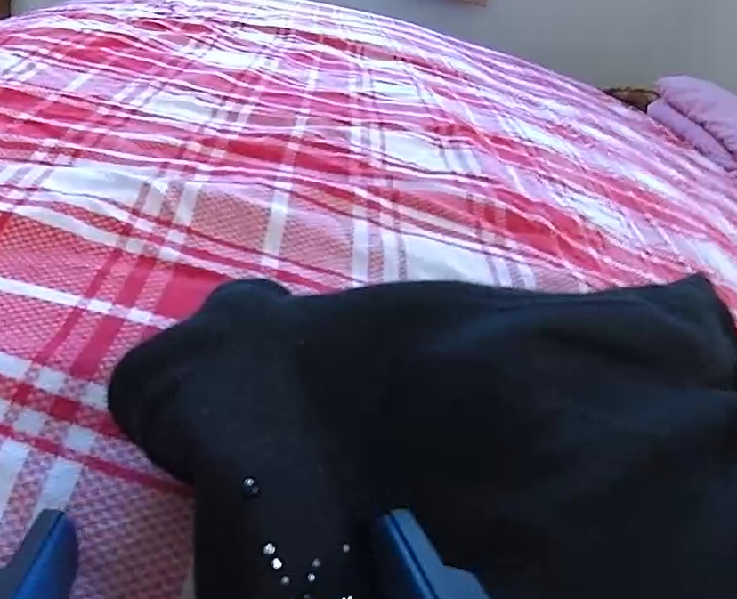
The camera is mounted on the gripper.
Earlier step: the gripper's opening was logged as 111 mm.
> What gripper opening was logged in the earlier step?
The logged gripper opening was 111 mm.
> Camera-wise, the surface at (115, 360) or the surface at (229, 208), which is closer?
the surface at (115, 360)
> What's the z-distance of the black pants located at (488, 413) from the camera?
13.0 cm
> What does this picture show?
A dark piece of clothing with small shiny studs lies on a bed covered with a red, pink and white plaid sheet, with blue gripper tips at the bottom edge.
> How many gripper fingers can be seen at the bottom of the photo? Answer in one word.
Two
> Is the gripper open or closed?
The gripper is open.
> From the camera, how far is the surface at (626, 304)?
19.4 cm
